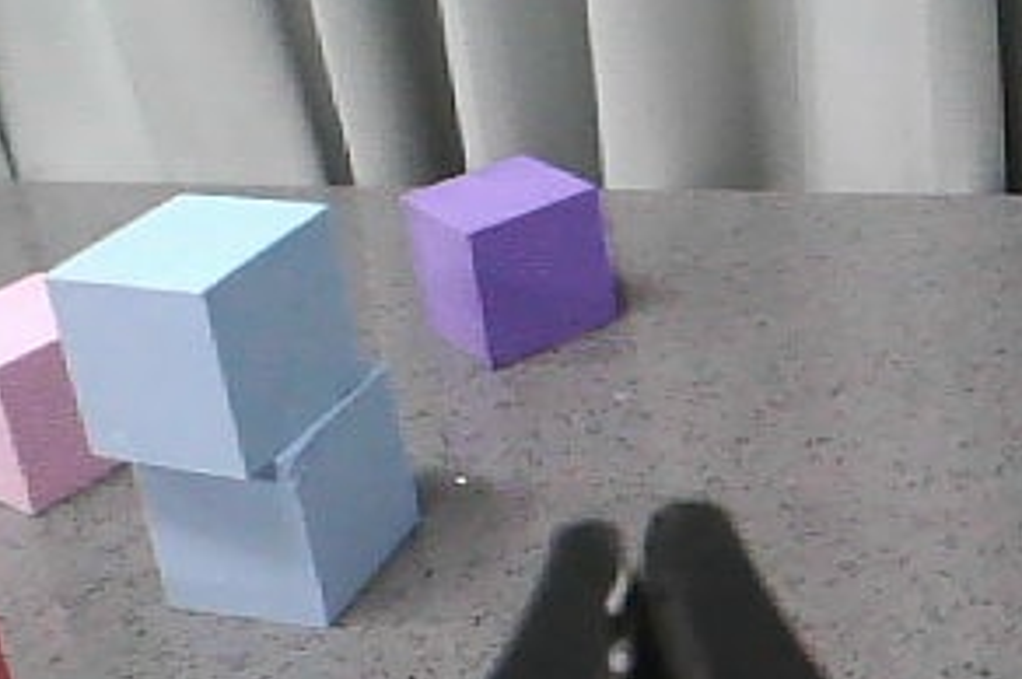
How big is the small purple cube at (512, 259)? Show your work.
Actual size ≈ 7.7 cm
Endpoints: (423, 289), (602, 230)
Size in the image = √((602 - 423)² + (289 - 230)²) = 188 px
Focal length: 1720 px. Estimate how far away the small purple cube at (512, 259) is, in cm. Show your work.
Distance from the camera = focal length · actual size / size in the image = 1720 · 7.7 / 188 = 70.4 cm
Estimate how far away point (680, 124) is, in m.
0.833
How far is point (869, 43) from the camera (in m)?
0.776
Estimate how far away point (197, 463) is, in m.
0.504
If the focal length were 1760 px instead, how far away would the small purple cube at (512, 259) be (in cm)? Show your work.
Distance from the camera = focal length · actual size / size in the image = 1760 · 7.7 / 188 = 72.1 cm
